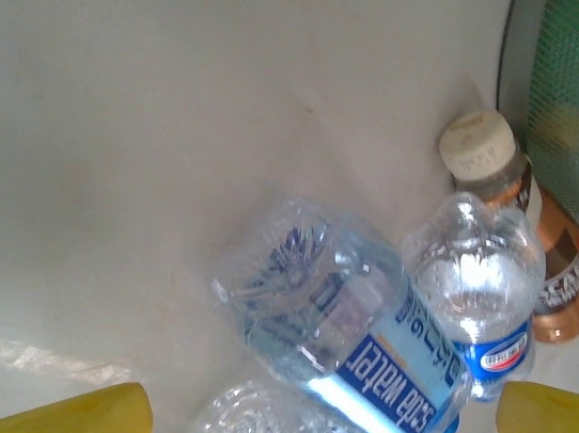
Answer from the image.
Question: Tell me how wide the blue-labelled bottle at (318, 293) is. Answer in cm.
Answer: I'd estimate 4.9 centimetres.

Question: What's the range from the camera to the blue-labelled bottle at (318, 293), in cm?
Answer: About 12.4 centimetres from the camera.

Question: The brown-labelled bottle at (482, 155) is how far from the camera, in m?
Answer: I'd say 0.189 metres.

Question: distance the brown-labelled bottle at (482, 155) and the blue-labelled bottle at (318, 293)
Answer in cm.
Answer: Just about 11.3 centimetres.

